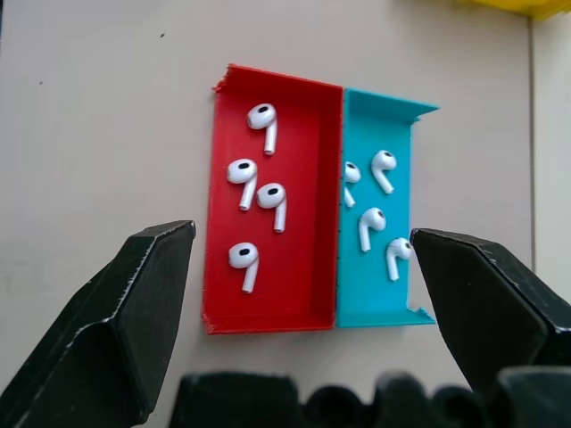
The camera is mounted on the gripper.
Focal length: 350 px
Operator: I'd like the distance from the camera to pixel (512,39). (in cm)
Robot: Roughly 29.2 cm
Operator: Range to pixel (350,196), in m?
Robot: Roughly 0.229 m
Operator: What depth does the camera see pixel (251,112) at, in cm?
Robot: Roughly 21.1 cm
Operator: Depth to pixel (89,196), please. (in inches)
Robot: Roughly 7.5 in
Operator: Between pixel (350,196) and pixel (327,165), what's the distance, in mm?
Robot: Roughly 28 mm
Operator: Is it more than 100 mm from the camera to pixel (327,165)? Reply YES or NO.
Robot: YES
